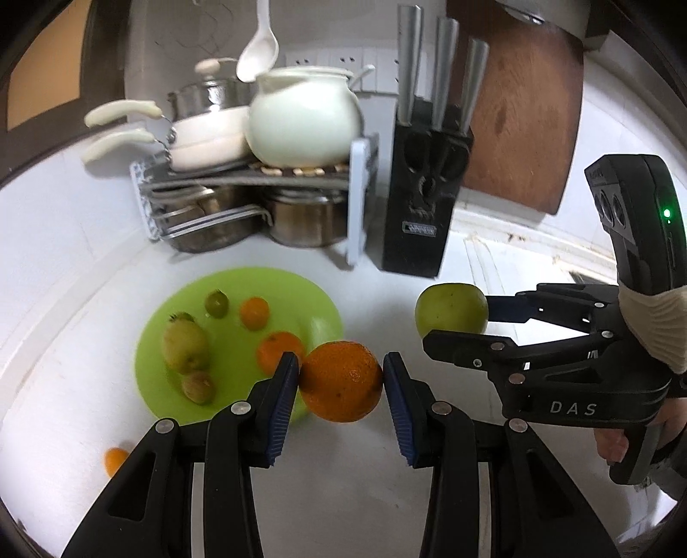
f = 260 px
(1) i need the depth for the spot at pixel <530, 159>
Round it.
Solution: around 32 cm
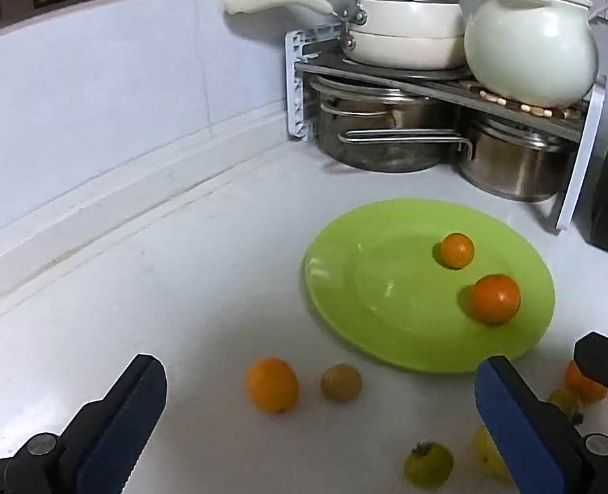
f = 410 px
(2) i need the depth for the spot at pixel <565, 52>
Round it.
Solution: around 31 cm
